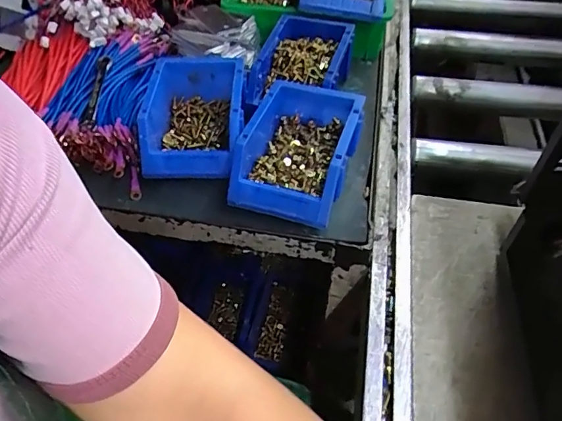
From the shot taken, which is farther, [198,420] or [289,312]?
[289,312]

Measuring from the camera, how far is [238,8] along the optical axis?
637mm

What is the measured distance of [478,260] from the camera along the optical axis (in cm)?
47.3

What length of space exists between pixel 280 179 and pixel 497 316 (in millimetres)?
250

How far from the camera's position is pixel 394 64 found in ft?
2.306

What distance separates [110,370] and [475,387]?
0.315 meters

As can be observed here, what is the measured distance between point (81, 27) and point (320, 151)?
38.7 cm

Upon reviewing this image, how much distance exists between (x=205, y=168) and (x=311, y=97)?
0.476 ft

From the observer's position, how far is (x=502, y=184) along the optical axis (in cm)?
60.6

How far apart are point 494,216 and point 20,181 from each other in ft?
1.555

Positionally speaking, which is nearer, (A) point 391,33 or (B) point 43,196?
(B) point 43,196

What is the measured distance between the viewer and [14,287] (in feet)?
0.622

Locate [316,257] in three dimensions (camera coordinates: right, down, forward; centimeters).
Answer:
(3.8, 5.0, 48.2)

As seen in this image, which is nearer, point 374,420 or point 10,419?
point 10,419

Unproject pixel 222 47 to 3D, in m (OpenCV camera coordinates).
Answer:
(-0.076, -0.213, 0.596)

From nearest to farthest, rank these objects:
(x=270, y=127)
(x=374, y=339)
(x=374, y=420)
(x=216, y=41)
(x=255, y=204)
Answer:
1. (x=374, y=420)
2. (x=374, y=339)
3. (x=255, y=204)
4. (x=270, y=127)
5. (x=216, y=41)

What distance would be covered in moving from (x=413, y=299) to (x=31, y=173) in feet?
1.171

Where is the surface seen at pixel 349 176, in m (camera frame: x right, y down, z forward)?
(0.076, -0.038, 0.508)

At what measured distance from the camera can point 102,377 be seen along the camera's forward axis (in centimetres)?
20.7

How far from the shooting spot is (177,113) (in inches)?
22.38

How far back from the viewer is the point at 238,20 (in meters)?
0.606

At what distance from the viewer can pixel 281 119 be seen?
536 mm

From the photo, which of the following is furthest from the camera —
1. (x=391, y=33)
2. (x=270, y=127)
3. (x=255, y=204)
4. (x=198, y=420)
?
(x=391, y=33)
